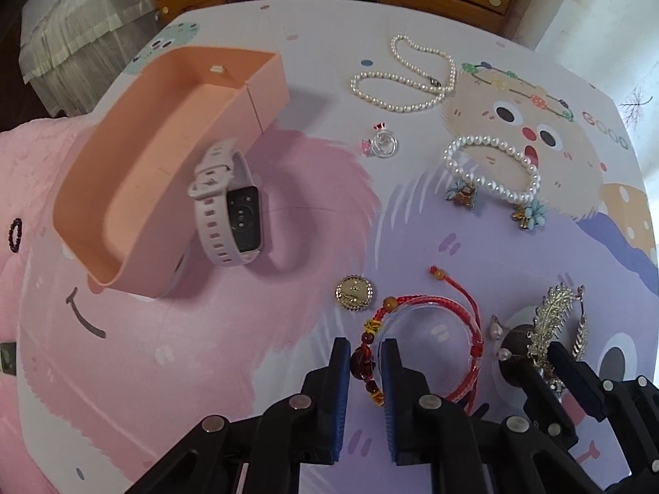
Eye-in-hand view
measured depth of the patterned tablecloth at (x=187, y=361): 143 millimetres
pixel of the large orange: No large orange visible
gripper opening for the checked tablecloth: No checked tablecloth in view
gold round brooch pixel: (x=353, y=293)
